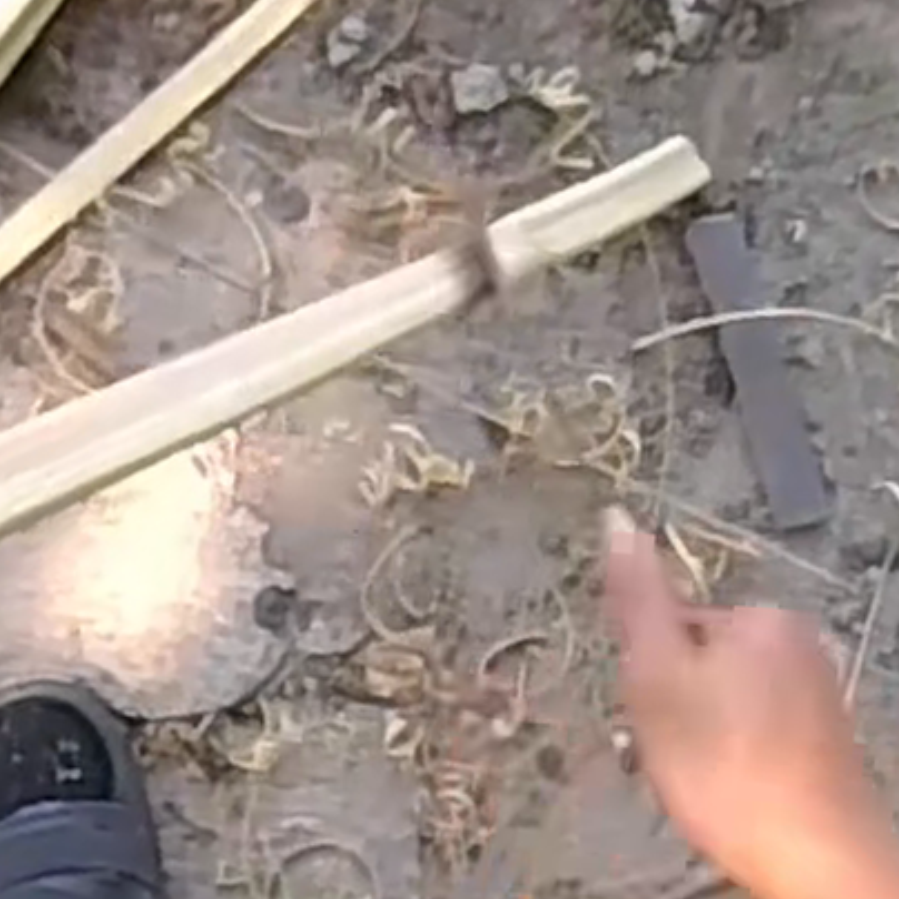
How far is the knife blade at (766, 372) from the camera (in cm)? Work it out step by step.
Edges: (706, 213), (807, 530)
Real size ≈ 15.2 cm
Size in pixels = √((807 − 706)² + (530 − 213)²) = 333 px
Focal length ≈ 1660 px
Distance = focal length × real size / size in pixels = 1660 × 15.2 / 333 = 75.8 cm
